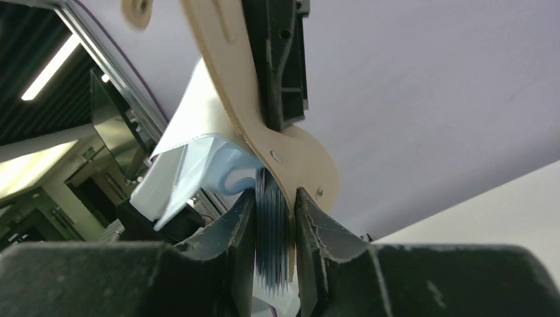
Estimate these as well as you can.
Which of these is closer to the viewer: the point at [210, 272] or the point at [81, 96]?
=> The point at [210, 272]
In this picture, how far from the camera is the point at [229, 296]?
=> Roughly 5.9 cm
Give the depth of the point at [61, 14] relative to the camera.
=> Roughly 68.9 cm
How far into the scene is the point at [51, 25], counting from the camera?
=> Roughly 241.6 cm
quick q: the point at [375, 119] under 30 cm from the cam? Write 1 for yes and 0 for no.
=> 0
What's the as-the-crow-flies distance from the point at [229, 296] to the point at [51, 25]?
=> Roughly 326.1 cm
